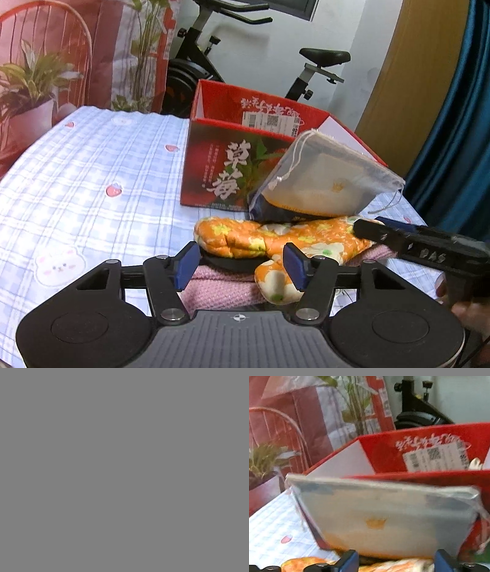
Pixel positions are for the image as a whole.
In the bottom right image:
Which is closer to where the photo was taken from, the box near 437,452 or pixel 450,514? Pixel 450,514.
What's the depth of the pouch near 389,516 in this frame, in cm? Roughly 19.1 centimeters from the viewpoint.
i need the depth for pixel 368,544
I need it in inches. Approximately 8.5 inches.
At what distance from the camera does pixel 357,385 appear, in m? Pixel 357,385 sits about 0.969 meters away.
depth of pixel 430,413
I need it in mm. That's 1111 millimeters.
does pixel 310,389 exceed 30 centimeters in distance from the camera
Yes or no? Yes
